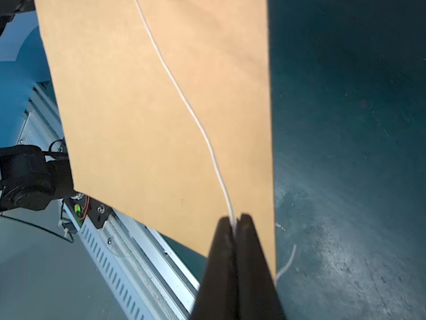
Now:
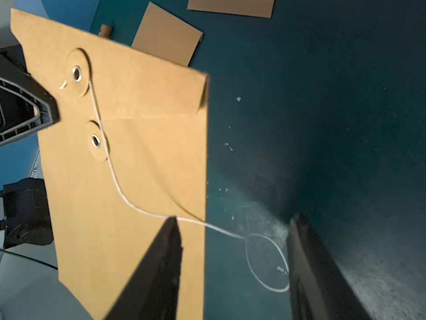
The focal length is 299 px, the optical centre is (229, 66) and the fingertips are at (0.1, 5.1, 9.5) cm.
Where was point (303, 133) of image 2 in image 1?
[302, 100]
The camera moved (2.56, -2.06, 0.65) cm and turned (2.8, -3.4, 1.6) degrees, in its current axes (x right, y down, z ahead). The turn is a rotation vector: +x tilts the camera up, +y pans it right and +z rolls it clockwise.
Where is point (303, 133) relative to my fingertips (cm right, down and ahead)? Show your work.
Match in image 1: (302, 100)
Lens distortion: small
With the camera's turn undone = (302, 100) rotated by (-2.8, 3.4, -1.6) degrees = (323, 113)
Shift in x = 323 - 303 = 20 px
Pixels from centre = 323 - 229 = 94 px
Depth = (focal length * move right - pixels from centre * move ahead) / shift = (299 * 2.56 - 94 * 0.65) / 20 = (765.44 - 61.1) / 20 = 704.34 / 20 = 35.2 cm
Right of the camera ≈ 8.8 cm
Down from the camera ≈ 7.4 cm
Offset = (right, down, depth) - fingertips = (8.8, 7.4, 35.2) - (0.1, 5.1, 9.5) = (8.7, 2.3, 25.7) cm
Between the fingers? no
